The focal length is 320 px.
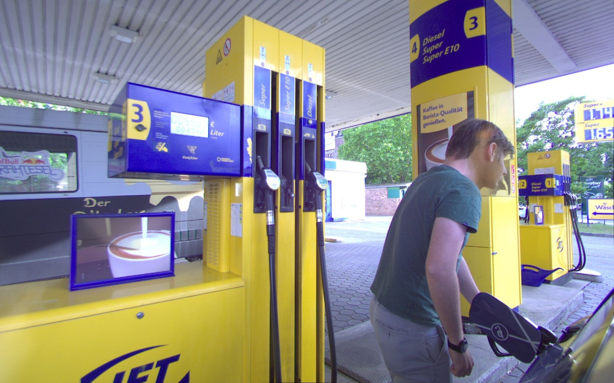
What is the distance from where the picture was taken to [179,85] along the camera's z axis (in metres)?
1.33

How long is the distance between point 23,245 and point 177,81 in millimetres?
4357

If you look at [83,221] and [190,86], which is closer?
[190,86]

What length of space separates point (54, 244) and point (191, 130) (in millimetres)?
3945

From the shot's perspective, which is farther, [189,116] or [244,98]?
[189,116]

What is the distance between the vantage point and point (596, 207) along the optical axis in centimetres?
1846

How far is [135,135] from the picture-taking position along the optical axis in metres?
1.33

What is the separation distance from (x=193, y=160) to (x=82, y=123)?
430cm

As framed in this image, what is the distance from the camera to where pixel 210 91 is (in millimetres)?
1338

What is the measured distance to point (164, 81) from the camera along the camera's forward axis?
122 cm

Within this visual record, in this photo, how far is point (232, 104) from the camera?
139 cm

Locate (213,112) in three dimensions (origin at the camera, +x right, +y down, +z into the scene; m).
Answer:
(-0.40, -0.32, 1.40)

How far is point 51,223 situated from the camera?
419 centimetres

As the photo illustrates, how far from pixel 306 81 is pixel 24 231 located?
4.39 meters

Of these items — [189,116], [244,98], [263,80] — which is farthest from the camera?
[263,80]

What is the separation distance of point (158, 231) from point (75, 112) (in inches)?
79.3

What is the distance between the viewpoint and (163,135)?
1.22 meters

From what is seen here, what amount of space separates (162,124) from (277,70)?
0.57 meters

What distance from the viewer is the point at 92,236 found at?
4.45 meters

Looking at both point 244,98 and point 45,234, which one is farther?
point 45,234

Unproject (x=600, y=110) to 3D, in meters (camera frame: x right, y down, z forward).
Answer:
(15.26, -3.80, 16.28)

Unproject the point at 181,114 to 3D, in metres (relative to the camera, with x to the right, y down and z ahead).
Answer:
(-0.48, -0.28, 1.26)

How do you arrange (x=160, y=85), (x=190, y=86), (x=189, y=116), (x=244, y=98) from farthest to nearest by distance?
(x=189, y=116)
(x=244, y=98)
(x=190, y=86)
(x=160, y=85)
